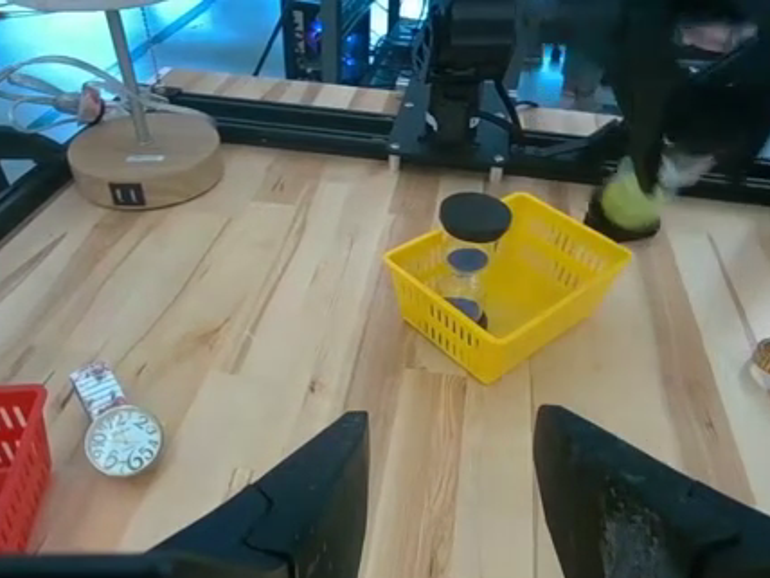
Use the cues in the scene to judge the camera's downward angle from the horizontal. ~40 deg
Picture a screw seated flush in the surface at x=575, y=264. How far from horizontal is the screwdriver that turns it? ~12 deg
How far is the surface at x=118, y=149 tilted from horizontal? ~3 deg
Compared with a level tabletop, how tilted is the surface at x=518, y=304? ~1 deg
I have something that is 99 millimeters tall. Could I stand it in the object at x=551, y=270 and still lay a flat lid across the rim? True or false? False
